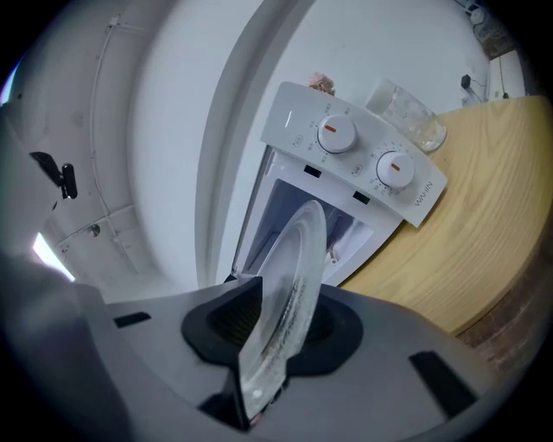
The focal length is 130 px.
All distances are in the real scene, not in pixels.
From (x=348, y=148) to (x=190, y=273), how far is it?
176.6 cm

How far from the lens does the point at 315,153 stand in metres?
0.134

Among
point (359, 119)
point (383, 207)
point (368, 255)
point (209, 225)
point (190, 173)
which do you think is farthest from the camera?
point (209, 225)

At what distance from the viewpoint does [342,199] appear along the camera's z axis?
17.4 cm

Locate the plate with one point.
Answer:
(294, 259)

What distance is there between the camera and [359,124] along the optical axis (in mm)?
104

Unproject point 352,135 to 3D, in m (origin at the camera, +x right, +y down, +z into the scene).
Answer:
(0.075, -0.080, 0.105)

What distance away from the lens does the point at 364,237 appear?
19.6 cm

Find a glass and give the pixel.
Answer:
[406,117]

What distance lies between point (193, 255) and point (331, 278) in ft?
4.054

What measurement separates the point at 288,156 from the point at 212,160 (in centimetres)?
70.8

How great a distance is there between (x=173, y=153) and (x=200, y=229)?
586 millimetres

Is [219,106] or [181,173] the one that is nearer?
[219,106]

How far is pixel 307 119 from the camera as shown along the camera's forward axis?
121 millimetres

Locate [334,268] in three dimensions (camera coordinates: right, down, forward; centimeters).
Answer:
(12.2, 10.6, 24.4)

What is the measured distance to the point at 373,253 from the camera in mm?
207

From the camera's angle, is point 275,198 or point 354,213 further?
point 275,198

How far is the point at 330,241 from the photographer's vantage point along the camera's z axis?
35.2 cm

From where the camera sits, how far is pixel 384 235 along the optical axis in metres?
0.170
